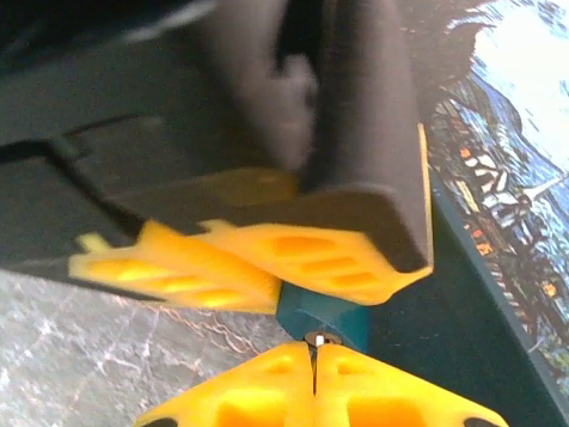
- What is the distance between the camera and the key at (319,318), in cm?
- Around 9.0 centimetres.
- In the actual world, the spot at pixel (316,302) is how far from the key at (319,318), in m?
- About 0.003 metres.
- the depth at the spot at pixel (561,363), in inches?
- I'd estimate 3.6 inches.
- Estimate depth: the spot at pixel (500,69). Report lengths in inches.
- Estimated at 4.9 inches.
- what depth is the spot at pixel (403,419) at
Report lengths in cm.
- It's 7.3 centimetres away.
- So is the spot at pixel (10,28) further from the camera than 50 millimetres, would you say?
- No.
